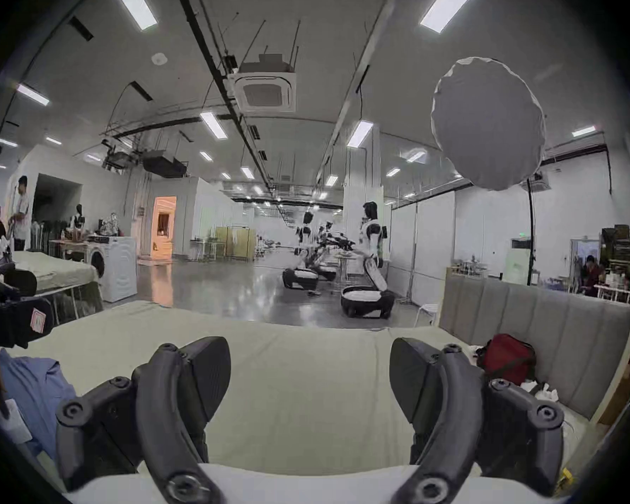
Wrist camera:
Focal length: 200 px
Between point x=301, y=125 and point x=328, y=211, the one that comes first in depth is point x=301, y=125.
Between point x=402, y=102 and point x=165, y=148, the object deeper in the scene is point x=165, y=148.
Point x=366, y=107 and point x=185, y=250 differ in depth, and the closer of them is point x=366, y=107.
